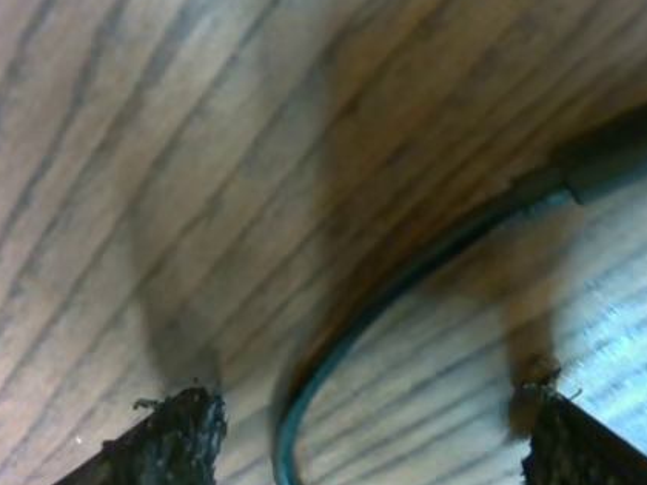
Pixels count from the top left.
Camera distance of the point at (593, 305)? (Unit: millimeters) ~83 millimeters
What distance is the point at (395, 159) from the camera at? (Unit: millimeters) ~79 millimeters
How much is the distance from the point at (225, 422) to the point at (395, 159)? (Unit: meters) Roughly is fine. ~0.07 meters
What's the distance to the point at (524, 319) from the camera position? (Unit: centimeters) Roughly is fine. ~9 centimeters
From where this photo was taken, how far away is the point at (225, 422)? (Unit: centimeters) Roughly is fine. ~11 centimeters
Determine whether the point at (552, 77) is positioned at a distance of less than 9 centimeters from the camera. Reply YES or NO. YES
